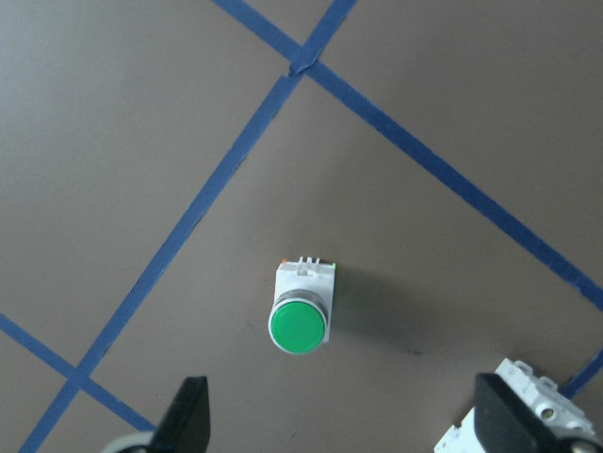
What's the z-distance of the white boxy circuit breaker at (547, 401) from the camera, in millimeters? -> 213 mm
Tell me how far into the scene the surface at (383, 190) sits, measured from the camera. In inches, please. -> 9.6 in
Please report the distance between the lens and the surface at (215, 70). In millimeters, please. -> 241 mm
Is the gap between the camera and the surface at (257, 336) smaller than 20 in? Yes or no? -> yes
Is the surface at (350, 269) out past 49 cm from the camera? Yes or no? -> no
